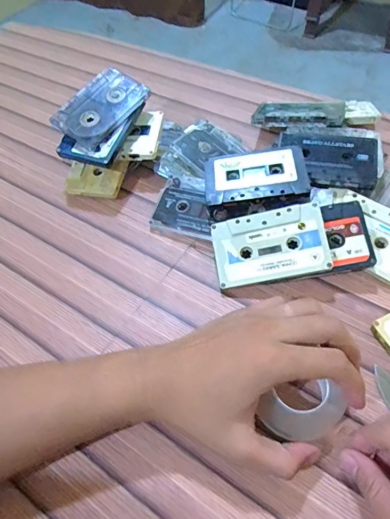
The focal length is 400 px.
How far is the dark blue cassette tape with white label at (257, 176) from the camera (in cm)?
39.7
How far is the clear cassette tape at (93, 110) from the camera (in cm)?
43.5
